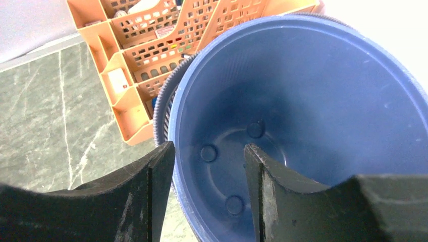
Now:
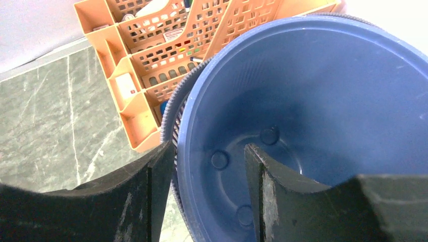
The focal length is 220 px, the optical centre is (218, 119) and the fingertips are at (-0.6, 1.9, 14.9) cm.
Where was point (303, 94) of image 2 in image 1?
[286, 89]
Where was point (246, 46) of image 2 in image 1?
[232, 41]
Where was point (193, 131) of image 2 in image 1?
[182, 126]
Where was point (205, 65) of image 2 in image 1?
[192, 59]
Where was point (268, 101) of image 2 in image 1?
[253, 95]
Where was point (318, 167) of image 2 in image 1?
[302, 159]
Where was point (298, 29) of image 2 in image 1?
[277, 28]
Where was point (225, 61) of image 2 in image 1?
[211, 55]
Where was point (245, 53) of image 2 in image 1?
[230, 48]
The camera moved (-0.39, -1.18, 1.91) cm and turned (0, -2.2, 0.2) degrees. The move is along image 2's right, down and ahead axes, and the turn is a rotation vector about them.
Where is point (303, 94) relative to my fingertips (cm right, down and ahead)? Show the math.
In image 1: (286, 89)
Lens distortion: small
With the camera's turn undone = (286, 89) rotated by (0, 2.2, -0.2) degrees = (295, 88)
Parallax in x = 295 - 303 = -8 px, too small to triangulate
Depth ≈ 24.4 cm
Right of the camera ≈ 9.6 cm
Down from the camera ≈ -2.8 cm
Offset = (right, down, depth) - fingertips = (9.6, -2.8, 24.4) - (-0.6, 1.9, 14.9) = (10.2, -4.7, 9.5) cm
Between the fingers? no
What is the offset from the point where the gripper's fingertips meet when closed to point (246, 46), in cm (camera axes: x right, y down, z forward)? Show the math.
In image 1: (232, 41)
Lens distortion: small
With the camera's turn undone = (232, 41) rotated by (0, 2.2, -0.2) degrees = (240, 41)
Parallax in x = 240 - 246 = -6 px, too small to triangulate
Depth ≈ 18.2 cm
Right of the camera = (x - centre x) · depth / focal length = (246 - 218) · 18.2 / 220 = 2.3 cm
Down from the camera = (y - centre y) · depth / focal length = (46 - 119) · 18.2 / 220 = -6.0 cm
Offset = (right, down, depth) - fingertips = (2.3, -6.0, 18.2) - (-0.6, 1.9, 14.9) = (2.9, -7.9, 3.3) cm
Between the fingers? no
